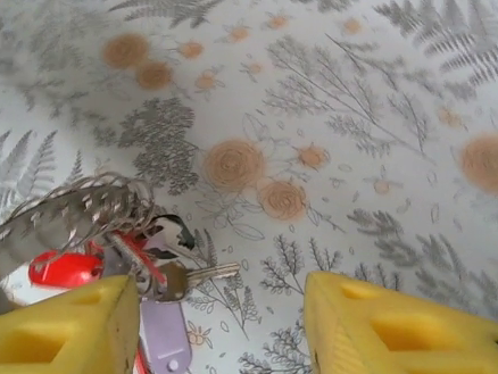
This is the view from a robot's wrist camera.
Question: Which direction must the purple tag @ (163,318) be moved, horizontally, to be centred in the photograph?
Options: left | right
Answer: right

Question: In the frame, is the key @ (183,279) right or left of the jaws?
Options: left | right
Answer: left

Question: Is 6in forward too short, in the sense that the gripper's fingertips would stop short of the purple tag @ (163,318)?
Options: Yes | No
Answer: No

